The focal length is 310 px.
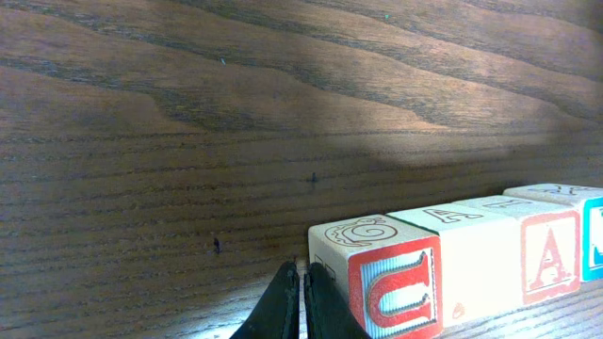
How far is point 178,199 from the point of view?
3.62 inches

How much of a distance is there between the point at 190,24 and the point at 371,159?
7.5 cm

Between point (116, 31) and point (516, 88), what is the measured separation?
15.9 centimetres

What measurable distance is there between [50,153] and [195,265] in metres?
0.050

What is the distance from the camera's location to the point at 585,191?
4.48 inches

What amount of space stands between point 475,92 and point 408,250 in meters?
0.086

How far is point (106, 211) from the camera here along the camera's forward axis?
8.6 cm

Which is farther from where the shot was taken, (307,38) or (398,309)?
(307,38)

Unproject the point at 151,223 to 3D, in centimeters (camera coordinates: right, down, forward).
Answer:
(-4.5, 1.6, 9.0)

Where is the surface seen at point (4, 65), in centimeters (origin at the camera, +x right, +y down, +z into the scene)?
(-7.5, -2.6, 7.6)

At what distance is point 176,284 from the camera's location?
93mm

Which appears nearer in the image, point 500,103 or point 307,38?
point 307,38

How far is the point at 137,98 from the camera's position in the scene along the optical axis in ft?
0.285

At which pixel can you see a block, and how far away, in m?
[551, 247], 0.100 m

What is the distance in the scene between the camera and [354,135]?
0.365 feet

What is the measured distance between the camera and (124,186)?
87 millimetres

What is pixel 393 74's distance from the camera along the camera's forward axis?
0.379 ft

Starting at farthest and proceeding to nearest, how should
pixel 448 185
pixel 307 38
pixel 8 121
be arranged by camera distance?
1. pixel 448 185
2. pixel 307 38
3. pixel 8 121
